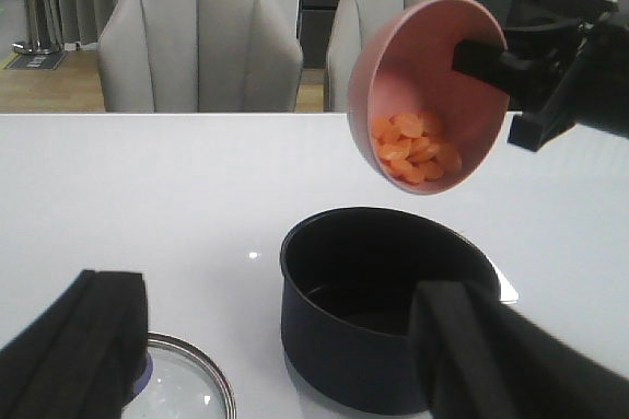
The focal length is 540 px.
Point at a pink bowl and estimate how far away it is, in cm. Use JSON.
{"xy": [402, 73], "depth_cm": 40.2}
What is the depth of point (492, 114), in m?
0.389
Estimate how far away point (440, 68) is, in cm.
39.9
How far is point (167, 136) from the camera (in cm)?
81.8
